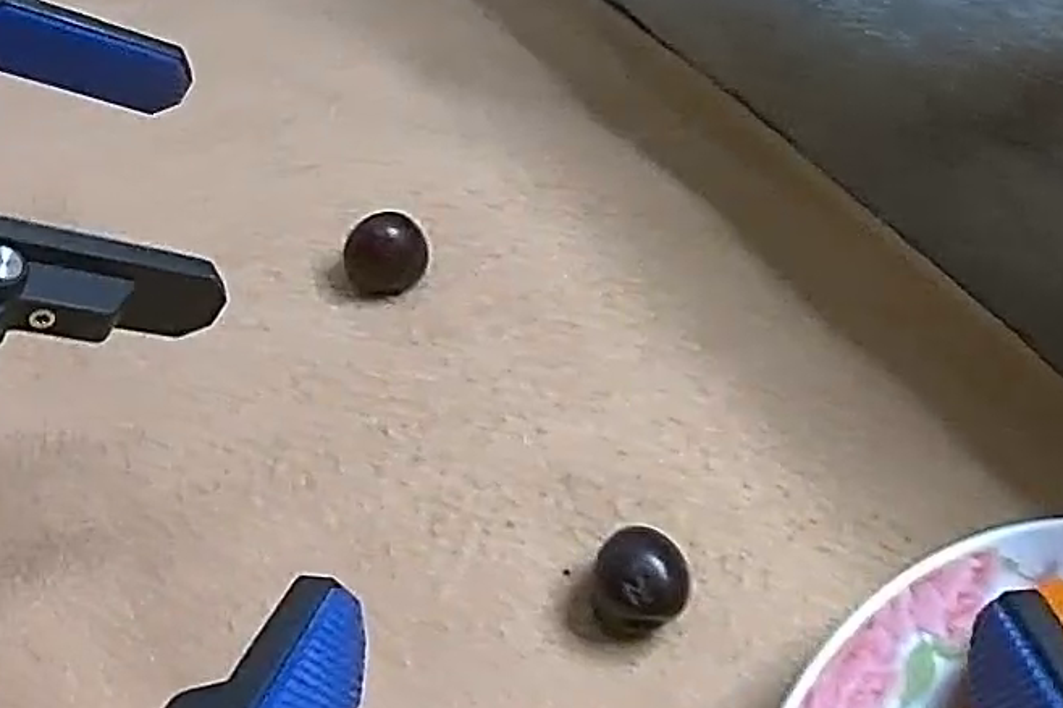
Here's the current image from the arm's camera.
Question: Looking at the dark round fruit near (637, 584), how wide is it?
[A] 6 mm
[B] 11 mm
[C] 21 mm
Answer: C

